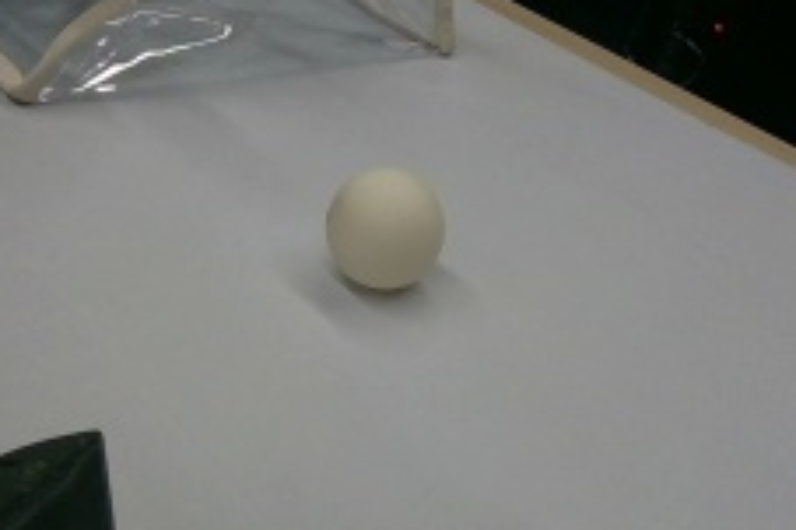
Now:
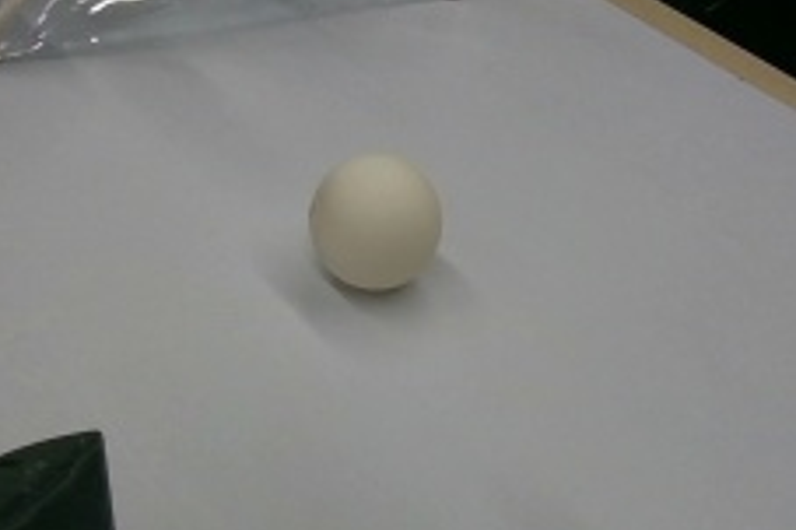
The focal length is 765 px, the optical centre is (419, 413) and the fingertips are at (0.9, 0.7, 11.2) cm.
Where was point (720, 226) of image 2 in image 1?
[698, 245]
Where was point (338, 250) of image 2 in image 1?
[352, 252]
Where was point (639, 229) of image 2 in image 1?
[625, 247]
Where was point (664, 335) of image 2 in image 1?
[651, 335]
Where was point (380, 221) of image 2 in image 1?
[391, 226]
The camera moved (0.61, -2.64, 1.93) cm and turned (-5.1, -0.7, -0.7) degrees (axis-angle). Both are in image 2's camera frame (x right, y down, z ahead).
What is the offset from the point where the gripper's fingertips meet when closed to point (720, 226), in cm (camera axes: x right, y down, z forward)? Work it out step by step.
Match in image 1: (698, 245)
Lens distortion: small
Without the rotation = (698, 245) rotated by (5.1, 0.7, 0.7) degrees = (718, 175)
Shift in y = 175 - 226 = -51 px
Pixels from centre = 175 - 413 = -238 px
Depth = (focal length × move down - pixels from centre × move ahead) / shift = (765 × (-2.64) - (-238) × 1.93) / (-51) = (-2019.6 - (-459.34)) / (-51) = -1560.26 / (-51) = 30.6 cm
Right of the camera = (x - centre x) × depth / focal length = (720 - 419) × 30.6 / 765 = 12.0 cm
Down from the camera = (y - centre y) × depth / focal length = (226 - 413) × 30.6 / 765 = -7.5 cm
Offset = (right, down, depth) - fingertips = (12.0, -7.5, 30.6) - (0.9, 0.7, 11.2) = (11.1, -8.2, 19.4) cm
Between the fingers? no
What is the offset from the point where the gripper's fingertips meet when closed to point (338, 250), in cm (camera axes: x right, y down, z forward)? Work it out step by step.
Match in image 1: (352, 252)
Lens distortion: small
Without the rotation = (352, 252) rotated by (5.1, 0.7, 0.7) degrees = (362, 179)
Shift in y = 179 - 250 = -71 px
Pixels from centre = 179 - 413 = -234 px
Depth = (focal length × move down - pixels from centre × move ahead) / shift = (765 × (-2.64) - (-234) × 1.93) / (-71) = (-2019.6 - (-451.62)) / (-71) = -1567.98 / (-71) = 22.1 cm
Right of the camera = (x - centre x) × depth / focal length = (338 - 419) × 22.1 / 765 = -2.3 cm
Down from the camera = (y - centre y) × depth / focal length = (250 - 413) × 22.1 / 765 = -4.7 cm
Offset = (right, down, depth) - fingertips = (-2.3, -4.7, 22.1) - (0.9, 0.7, 11.2) = (-3.2, -5.4, 10.9) cm
Between the fingers? no
